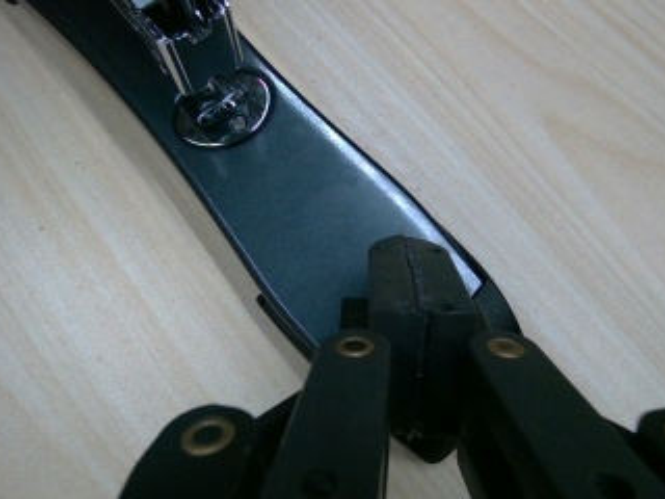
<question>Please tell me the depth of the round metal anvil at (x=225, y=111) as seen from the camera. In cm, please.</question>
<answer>It's 12.9 centimetres away.</answer>
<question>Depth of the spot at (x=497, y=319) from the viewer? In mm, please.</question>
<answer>Estimated at 93 millimetres.</answer>
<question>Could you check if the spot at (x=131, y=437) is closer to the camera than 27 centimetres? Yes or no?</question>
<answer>Yes</answer>
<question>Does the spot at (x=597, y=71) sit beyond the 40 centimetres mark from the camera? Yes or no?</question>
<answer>No</answer>
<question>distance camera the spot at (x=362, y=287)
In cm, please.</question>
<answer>Its depth is about 9.9 centimetres.</answer>
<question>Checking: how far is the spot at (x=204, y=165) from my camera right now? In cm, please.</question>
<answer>The depth is 12.6 centimetres.</answer>
